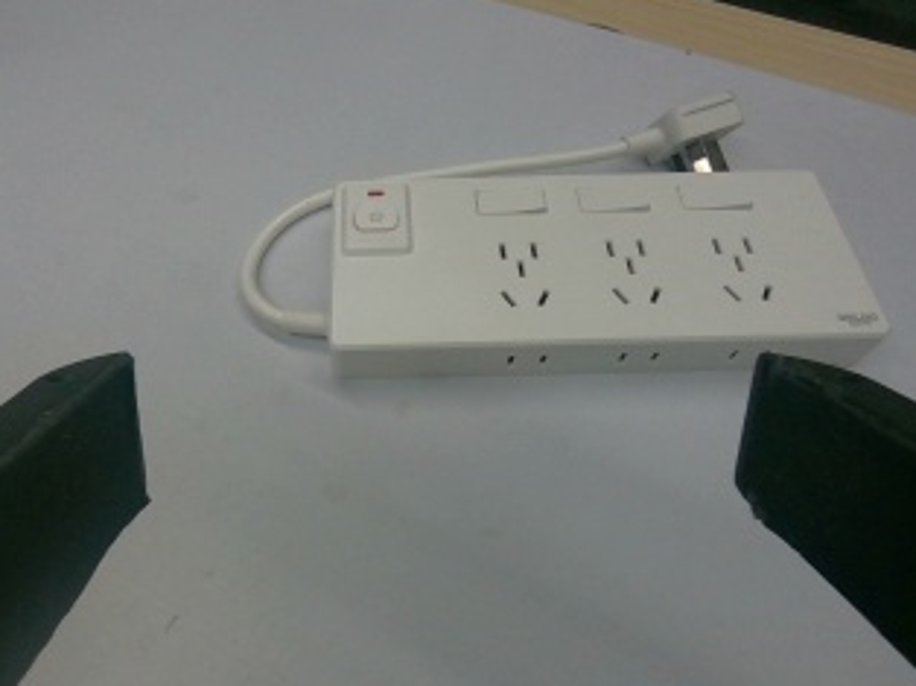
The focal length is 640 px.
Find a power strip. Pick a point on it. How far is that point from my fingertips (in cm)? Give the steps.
Where the fingertips would meet: at (428, 371), depth ≈ 11.2 cm
Power strip: at (611, 278), depth ≈ 25.1 cm
Forward = object depth - fingertip depth = 25.1 - 11.2 = 13.9 cm
Right of the fingertips ≈ 8.3 cm
Down from the fingertips ≈ -2.9 cm
Straight-line distance = sqrt(forward^2 + right^2 + down^2) = sqrt(13.9^2 + 8.3^2 + (-2.9)^2) = 16.4 cm
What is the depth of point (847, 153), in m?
0.31
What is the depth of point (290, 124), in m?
0.34
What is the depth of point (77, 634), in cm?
21.1
